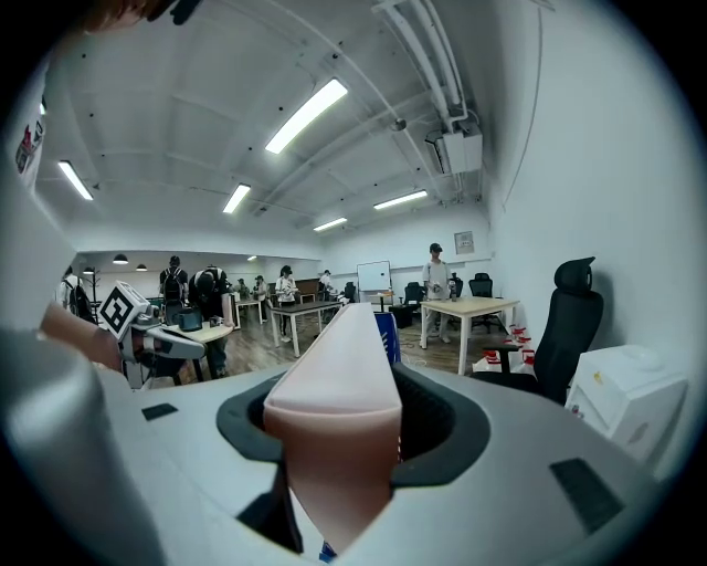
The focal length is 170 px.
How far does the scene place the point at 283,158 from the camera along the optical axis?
276.4 centimetres

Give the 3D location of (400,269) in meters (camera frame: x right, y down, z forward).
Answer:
(1.520, -0.329, 4.981)

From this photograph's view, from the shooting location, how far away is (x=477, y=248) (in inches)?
141.84

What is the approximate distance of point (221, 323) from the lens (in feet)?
5.421

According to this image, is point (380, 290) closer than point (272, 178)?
No

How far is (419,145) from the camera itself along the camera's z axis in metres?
2.372

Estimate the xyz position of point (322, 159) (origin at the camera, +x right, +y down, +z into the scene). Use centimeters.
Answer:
(-56.0, -234.9, 282.9)

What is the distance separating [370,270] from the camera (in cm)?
544.7

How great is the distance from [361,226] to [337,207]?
1.213m

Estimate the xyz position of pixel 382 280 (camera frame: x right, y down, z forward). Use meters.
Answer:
(1.009, 0.009, 5.200)

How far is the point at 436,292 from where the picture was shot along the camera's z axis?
2518mm

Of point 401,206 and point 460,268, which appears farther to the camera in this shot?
point 401,206

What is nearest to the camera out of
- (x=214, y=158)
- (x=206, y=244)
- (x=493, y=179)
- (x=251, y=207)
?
(x=493, y=179)

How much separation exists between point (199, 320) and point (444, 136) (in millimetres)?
3573

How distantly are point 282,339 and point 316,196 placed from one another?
12.325 ft

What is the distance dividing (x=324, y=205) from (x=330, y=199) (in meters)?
0.394

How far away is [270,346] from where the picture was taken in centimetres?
313.2

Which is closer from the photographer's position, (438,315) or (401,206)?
(438,315)

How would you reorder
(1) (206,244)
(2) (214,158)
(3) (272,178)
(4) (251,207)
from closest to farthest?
(2) (214,158) → (3) (272,178) → (1) (206,244) → (4) (251,207)

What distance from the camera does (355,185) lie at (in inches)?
148.47

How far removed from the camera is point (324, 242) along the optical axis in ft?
22.488

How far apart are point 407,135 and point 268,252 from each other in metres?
4.989

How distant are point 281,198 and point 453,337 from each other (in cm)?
498.5
